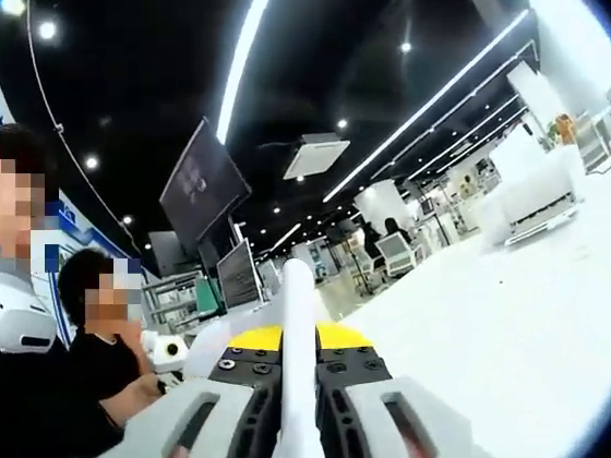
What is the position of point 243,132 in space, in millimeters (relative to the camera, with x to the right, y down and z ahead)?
(-806, -1268, 2763)

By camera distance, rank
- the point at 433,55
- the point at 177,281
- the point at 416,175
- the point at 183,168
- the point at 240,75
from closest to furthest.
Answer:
1. the point at 183,168
2. the point at 240,75
3. the point at 433,55
4. the point at 177,281
5. the point at 416,175

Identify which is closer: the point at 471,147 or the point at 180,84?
the point at 180,84

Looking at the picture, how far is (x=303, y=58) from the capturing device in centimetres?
198.2

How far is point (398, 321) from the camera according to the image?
475 millimetres

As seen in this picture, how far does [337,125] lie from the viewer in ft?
11.071

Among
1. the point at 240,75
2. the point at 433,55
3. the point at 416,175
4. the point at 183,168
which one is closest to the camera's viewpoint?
the point at 183,168

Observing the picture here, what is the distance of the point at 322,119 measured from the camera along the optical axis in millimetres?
3107

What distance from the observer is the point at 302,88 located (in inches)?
95.22

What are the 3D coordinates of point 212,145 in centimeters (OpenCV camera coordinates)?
(-34.0, -30.4, 75.4)

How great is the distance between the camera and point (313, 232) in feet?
18.386

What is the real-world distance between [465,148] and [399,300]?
6482mm

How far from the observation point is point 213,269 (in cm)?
163.7

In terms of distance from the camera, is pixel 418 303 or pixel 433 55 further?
pixel 433 55

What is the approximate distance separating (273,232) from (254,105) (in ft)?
12.025

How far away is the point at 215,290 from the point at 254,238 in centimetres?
415.7

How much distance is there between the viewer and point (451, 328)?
0.308 metres

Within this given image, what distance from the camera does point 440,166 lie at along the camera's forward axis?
5.515 meters

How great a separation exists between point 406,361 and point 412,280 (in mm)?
510

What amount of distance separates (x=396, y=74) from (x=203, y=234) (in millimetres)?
3292

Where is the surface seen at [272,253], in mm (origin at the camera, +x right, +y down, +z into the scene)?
(-846, 629, 5818)

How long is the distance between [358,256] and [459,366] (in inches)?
157.23

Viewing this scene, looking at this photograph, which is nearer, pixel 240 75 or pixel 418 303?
pixel 418 303
